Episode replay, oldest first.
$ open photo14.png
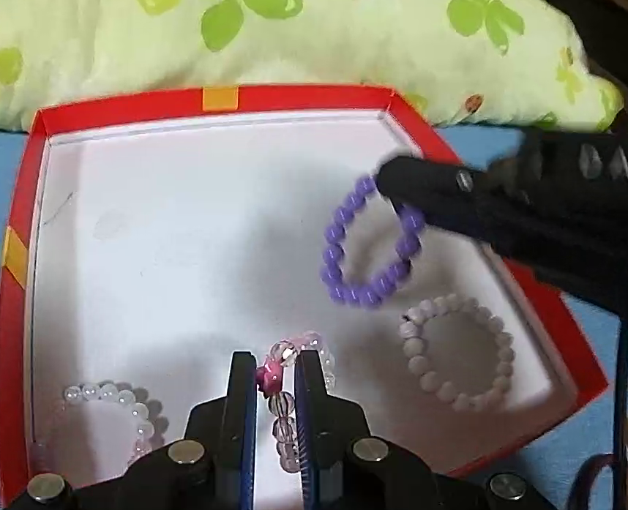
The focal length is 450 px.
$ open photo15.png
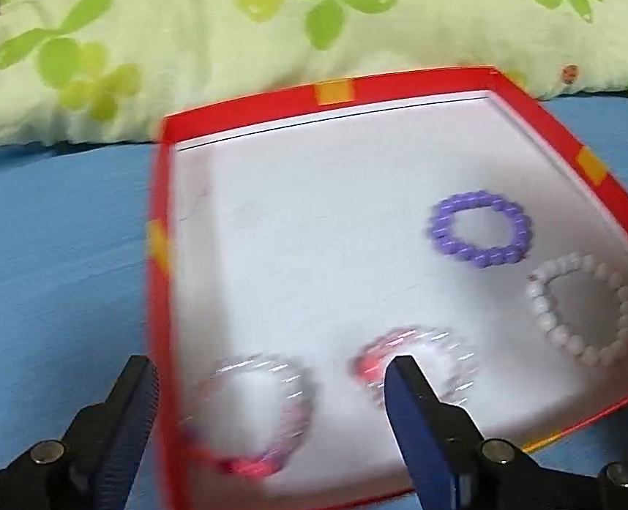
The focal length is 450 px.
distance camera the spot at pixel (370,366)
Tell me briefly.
The spot at pixel (370,366) sits about 0.191 metres away.
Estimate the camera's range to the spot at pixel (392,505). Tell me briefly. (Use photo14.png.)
0.064 metres from the camera.
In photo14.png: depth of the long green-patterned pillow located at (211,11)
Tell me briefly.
Approximately 0.276 metres.
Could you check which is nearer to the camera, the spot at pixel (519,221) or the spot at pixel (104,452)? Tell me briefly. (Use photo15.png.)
The spot at pixel (104,452), by the look of it.
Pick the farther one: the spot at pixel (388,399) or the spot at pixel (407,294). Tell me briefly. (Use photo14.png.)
The spot at pixel (407,294).
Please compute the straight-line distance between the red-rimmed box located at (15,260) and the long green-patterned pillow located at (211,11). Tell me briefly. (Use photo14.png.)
About 0.213 metres.
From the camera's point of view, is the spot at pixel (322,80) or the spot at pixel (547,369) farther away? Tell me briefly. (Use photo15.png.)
The spot at pixel (322,80), it's more distant.
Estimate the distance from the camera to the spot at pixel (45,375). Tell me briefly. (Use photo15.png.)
It's 0.194 metres away.
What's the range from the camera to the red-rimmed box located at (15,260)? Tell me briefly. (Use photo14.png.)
0.175 metres.
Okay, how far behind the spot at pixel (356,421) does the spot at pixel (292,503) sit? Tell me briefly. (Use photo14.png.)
It's 0.063 metres farther away.
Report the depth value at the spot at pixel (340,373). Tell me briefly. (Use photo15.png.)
Estimated at 0.190 metres.
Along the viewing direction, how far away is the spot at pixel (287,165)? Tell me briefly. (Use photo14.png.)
That's 0.285 metres.
